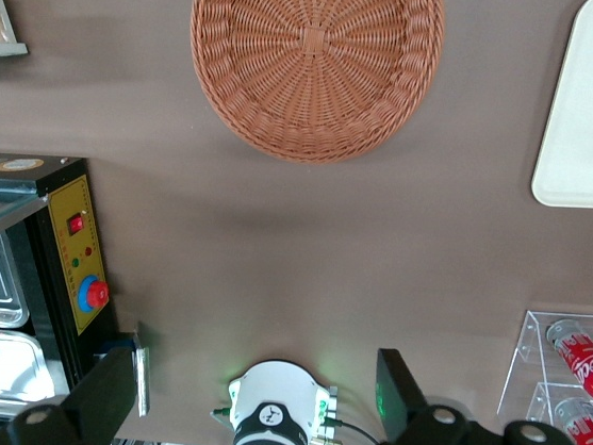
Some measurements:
[request] Which is nearest the camera out of the spot at pixel <275, 418> and the basket located at <316, 52>?
[reply] I'd say the basket located at <316, 52>.
[request] Which is nearest the camera out of the tray located at <591, 100> and the red button located at <86, 251>?
[reply] I'd say the tray.
[request] Which is nearest the camera out of the spot at pixel <213, 162> and the spot at pixel <339, 439>?
[reply] I'd say the spot at pixel <213, 162>.
